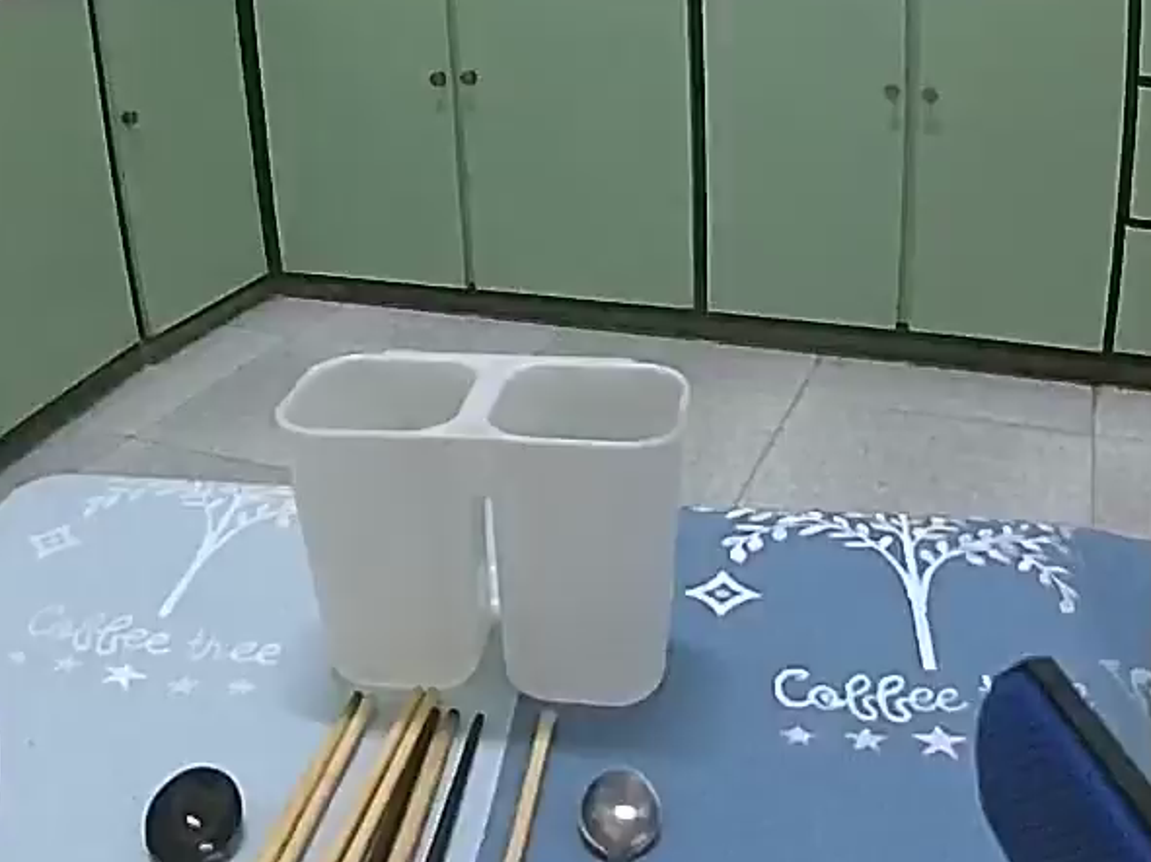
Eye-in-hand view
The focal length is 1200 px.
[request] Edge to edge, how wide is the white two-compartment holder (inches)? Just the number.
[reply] 5.6
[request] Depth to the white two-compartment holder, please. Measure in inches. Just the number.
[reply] 17.1
